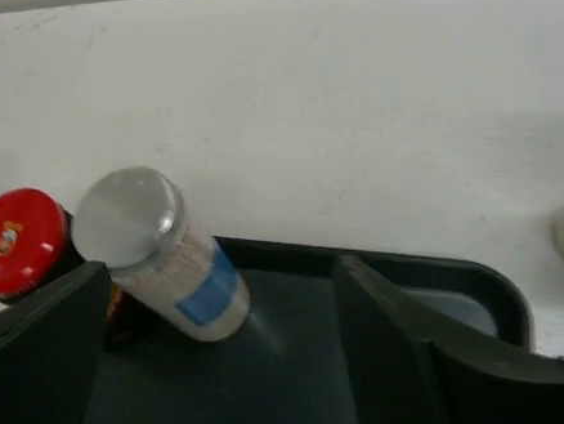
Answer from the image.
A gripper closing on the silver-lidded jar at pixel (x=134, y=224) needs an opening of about 0.05 metres.
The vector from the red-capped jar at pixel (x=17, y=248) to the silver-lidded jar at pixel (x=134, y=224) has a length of 0.08 metres.
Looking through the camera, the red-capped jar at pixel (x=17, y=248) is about 0.28 metres away.
